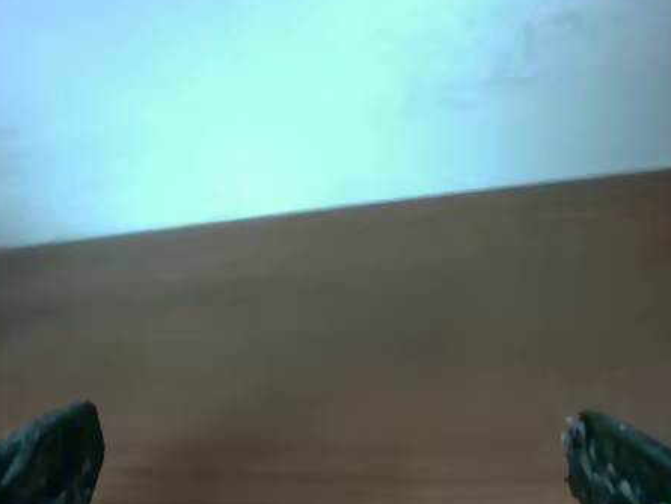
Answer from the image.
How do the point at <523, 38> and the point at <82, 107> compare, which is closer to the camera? The point at <523, 38>
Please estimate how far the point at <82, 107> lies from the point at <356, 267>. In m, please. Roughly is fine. 0.42 meters
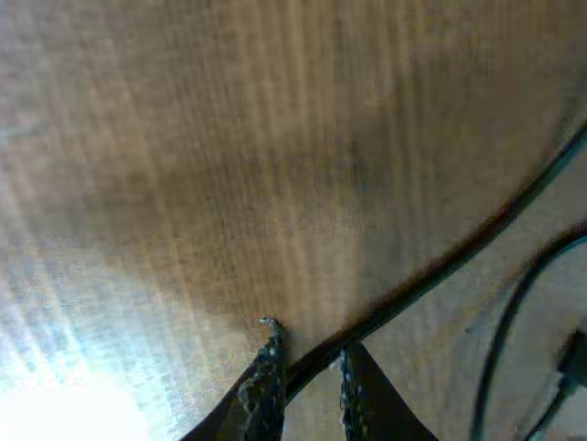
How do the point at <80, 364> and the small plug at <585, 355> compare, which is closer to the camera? The point at <80, 364>
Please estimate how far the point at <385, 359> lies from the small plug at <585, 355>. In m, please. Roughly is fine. 0.08 meters
